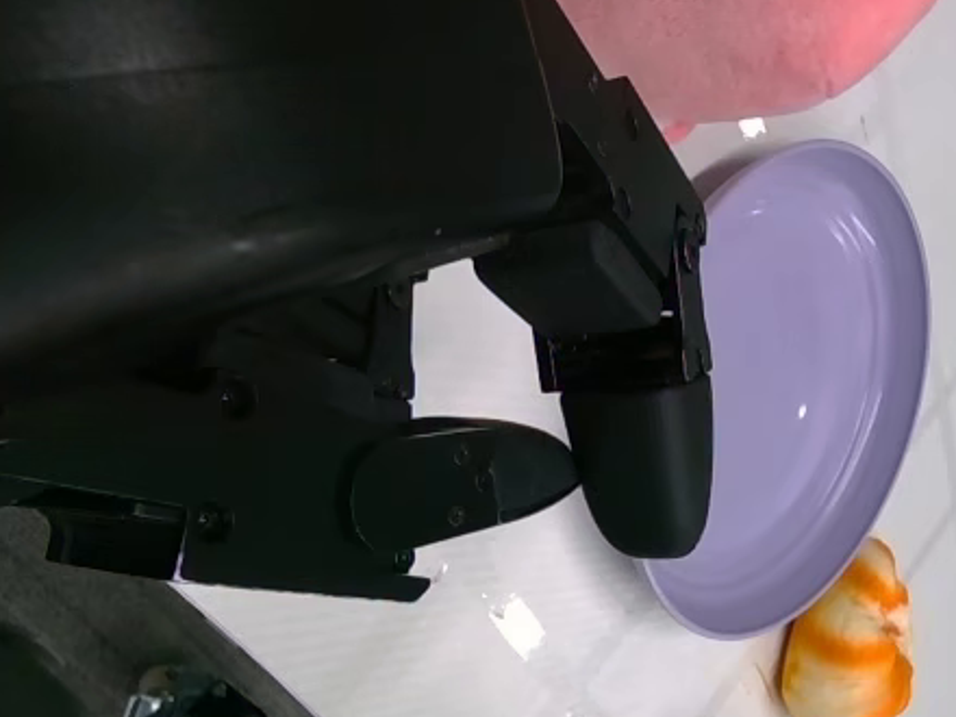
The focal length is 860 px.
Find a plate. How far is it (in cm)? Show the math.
Pixel: (813, 261)
Edge pixels: (755, 633), (841, 143)
Size in pixels = √((841 - 755)² + (633 - 143)²) = 497 px
Physical size ≈ 20.2 cm
Depth = focal length × physical size / size in pixels = 860 × 20.2 / 497 = 35.0 cm
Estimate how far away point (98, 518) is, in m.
0.08
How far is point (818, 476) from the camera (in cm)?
40.6
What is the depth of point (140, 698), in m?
0.92
